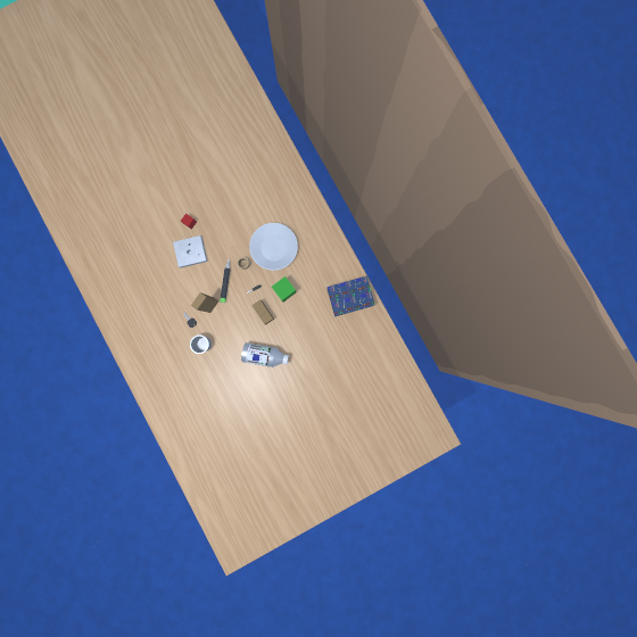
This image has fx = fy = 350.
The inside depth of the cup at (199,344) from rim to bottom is 4.1cm.
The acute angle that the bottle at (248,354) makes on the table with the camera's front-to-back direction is 81°.
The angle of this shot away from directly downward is 3°.
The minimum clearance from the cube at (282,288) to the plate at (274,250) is 3.1cm.
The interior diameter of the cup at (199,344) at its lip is 4.9cm.
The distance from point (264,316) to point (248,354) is 12.3cm.
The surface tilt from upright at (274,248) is 90°.
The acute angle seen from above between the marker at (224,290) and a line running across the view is 83°.
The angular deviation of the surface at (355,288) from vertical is 90°.
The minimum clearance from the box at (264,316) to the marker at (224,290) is 8.8cm.
